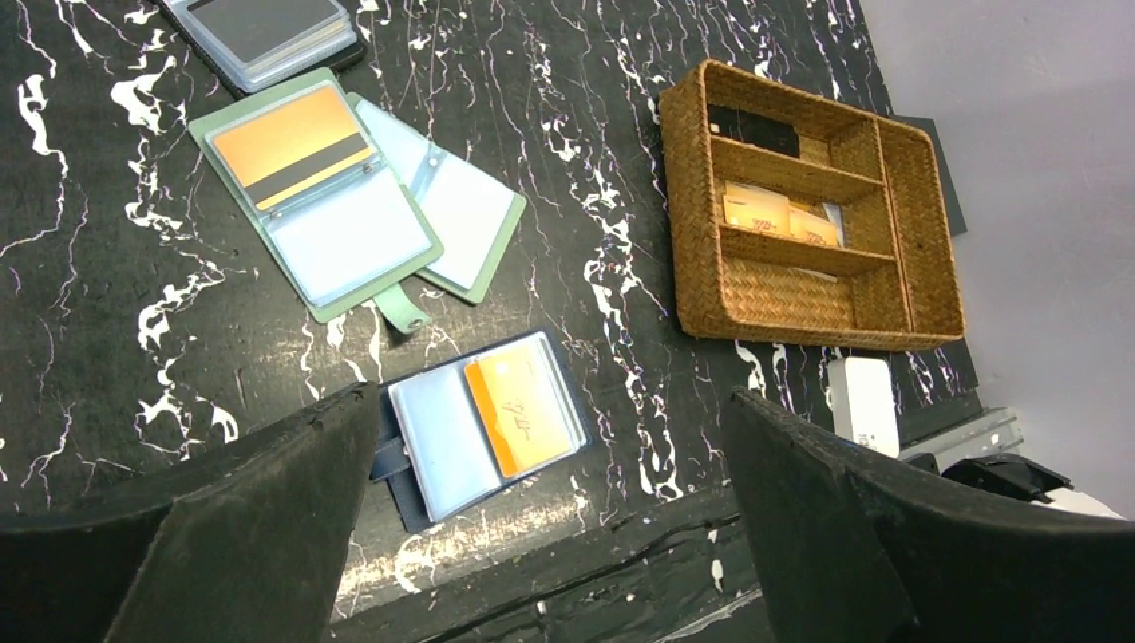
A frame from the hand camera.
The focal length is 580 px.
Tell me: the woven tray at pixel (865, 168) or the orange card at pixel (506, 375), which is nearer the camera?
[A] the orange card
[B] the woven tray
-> A
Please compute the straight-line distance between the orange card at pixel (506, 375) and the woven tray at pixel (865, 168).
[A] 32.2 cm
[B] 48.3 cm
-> B
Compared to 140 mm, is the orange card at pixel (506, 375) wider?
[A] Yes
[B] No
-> B
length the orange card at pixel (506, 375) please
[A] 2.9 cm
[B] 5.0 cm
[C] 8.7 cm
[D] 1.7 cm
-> C
